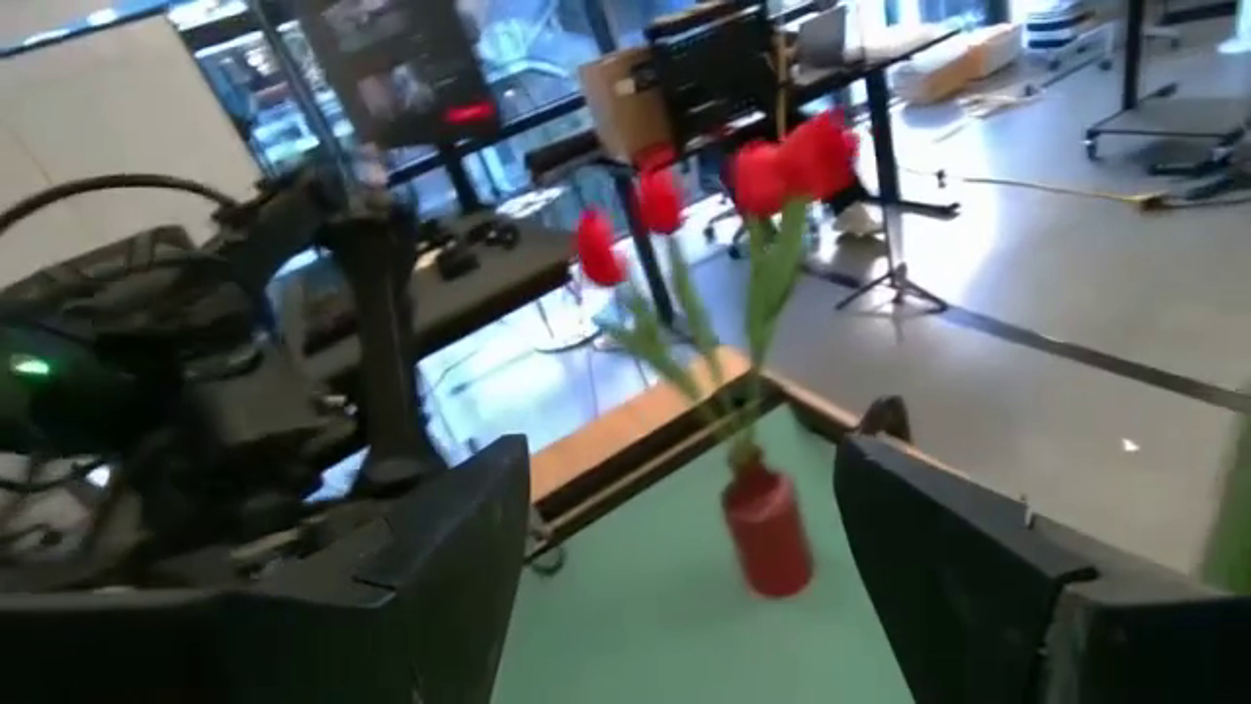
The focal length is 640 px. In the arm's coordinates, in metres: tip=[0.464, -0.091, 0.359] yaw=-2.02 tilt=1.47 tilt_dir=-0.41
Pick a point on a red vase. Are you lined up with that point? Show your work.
Red vase: pixel (767, 532)
Where the gripper would land if lowered vertically: below the image
Offset right in the image ≈ -0.001 m
Offset up in the image ≈ 0.272 m
Image right, in the arm's axes = (cos(yaw), sin(yaw)) = (cos(-2.02), sin(-2.02)) = (-0.434, -0.901)
Image up, in the arm's axes = (-sin(yaw), cos(yaw)) = (0.901, -0.434)
Move = offset right * image right + offset up * image up = -0.001 * (-0.434, -0.901) + 0.272 * (0.901, -0.434) = (0.246, -0.117) m
Target = tip + move = (0.464, -0.091) + (0.246, -0.117) = (0.710, -0.208) m
Distance to move = sqrt(0.246^2 + (-0.117)^2) = 0.272 m
Lined up (within 0.02 m)? 0.272 >= 0.02, so no
